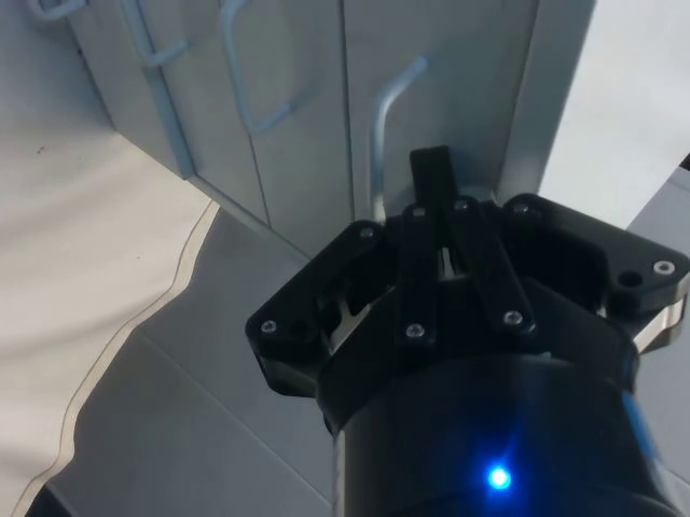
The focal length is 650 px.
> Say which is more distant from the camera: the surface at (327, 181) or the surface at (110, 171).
The surface at (110, 171)
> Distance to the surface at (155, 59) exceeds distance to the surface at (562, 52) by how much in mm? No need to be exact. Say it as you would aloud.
One hundred seventy-five millimetres
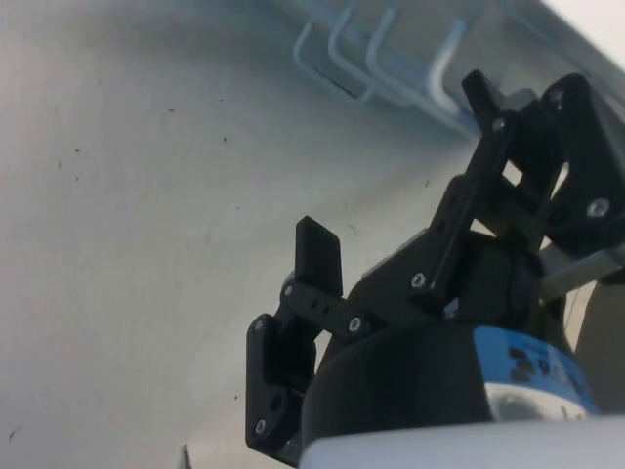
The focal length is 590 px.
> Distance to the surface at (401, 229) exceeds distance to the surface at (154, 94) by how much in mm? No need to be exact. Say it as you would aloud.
Ninety-two millimetres
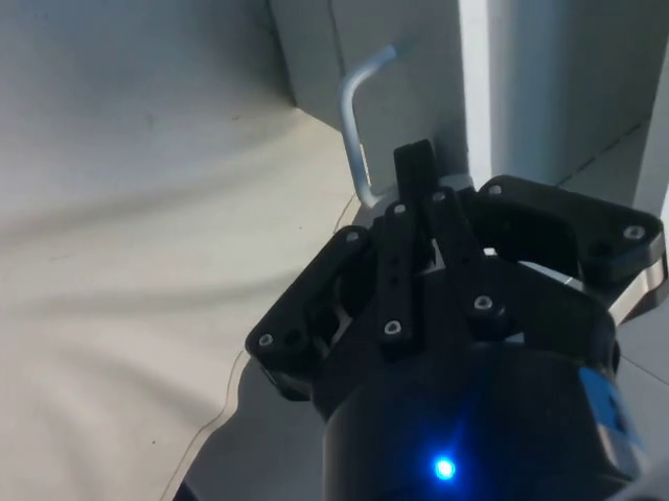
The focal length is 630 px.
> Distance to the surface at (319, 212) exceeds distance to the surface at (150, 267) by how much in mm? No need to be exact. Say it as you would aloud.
One hundred twelve millimetres
